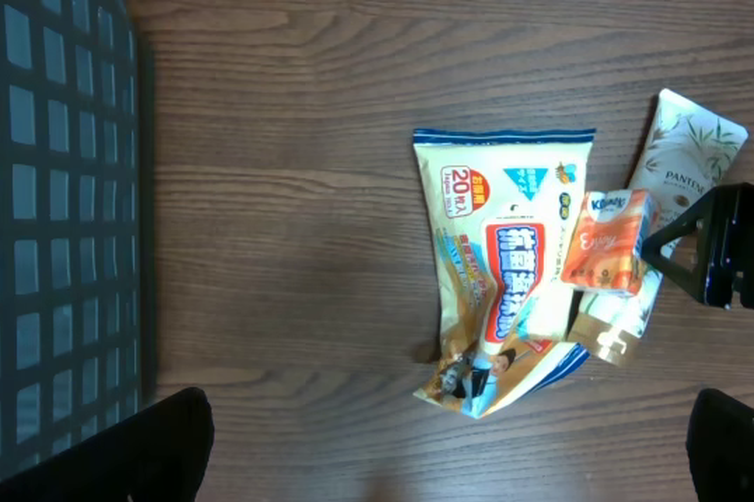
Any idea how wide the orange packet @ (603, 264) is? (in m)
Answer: About 0.049 m
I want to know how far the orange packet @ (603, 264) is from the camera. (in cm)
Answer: About 32.4 cm
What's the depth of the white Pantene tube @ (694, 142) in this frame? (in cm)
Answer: About 34.2 cm
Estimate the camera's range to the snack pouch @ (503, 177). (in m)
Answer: About 0.328 m
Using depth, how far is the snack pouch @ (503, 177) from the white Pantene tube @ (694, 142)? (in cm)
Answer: About 15.0 cm
